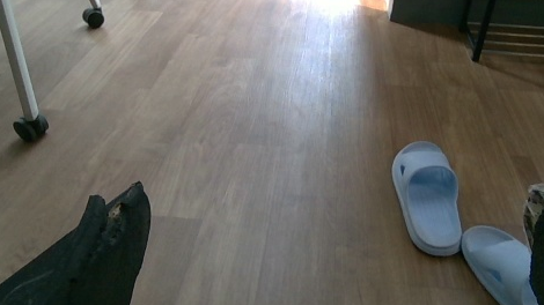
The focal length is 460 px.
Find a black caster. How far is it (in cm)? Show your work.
Pixel: (30, 131)
Edges: (20, 137), (41, 115)
Size in pixels = √((41 − 20)² + (137 − 115)²) = 30 px
Physical size ≈ 5.7 cm
Depth = focal length × physical size ÷ size in pixels = 460 × 5.7 ÷ 30 = 87.4 cm
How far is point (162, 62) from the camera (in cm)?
115.4
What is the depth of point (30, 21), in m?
1.359
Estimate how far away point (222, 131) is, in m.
0.925
